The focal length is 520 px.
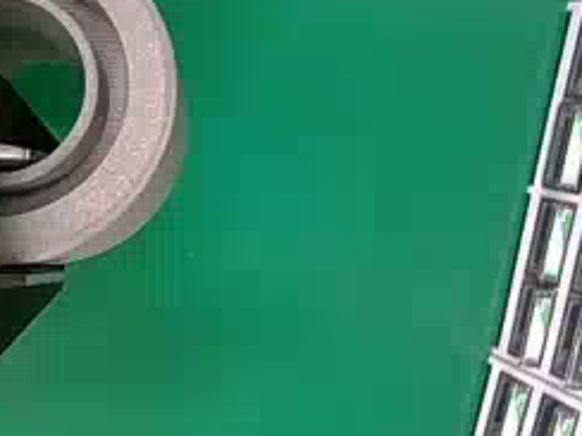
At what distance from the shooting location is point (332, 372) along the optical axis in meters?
0.391

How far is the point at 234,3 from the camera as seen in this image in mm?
284

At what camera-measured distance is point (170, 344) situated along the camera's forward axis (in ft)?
1.012

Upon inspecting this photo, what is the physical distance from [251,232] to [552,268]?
0.293m

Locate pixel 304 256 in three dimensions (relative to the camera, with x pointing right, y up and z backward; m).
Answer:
(0.008, -0.026, -0.348)

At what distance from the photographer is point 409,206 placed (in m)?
0.396

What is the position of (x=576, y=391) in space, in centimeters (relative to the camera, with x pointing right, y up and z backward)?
(24.2, -14.8, -44.5)

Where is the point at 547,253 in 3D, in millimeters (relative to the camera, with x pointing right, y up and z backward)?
(227, -32, -465)

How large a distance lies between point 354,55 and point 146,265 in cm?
18.6

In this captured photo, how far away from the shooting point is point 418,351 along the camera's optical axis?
0.446 m

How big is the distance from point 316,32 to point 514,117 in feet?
0.713

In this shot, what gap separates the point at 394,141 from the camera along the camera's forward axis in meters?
0.373

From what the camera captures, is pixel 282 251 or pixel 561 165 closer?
pixel 282 251

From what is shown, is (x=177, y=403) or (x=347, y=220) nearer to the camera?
(x=177, y=403)

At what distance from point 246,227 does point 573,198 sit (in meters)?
0.299

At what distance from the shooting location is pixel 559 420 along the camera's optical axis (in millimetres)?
454

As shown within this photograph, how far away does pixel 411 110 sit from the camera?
0.376m

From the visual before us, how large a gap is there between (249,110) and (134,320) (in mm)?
139

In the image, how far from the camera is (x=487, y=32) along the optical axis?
1.318ft

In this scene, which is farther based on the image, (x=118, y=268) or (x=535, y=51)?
(x=535, y=51)

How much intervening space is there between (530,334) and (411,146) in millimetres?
226

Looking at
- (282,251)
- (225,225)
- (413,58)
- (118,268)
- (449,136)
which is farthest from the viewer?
(449,136)

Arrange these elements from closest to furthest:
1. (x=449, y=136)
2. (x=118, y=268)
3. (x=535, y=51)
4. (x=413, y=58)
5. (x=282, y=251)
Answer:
(x=118, y=268) → (x=282, y=251) → (x=413, y=58) → (x=449, y=136) → (x=535, y=51)
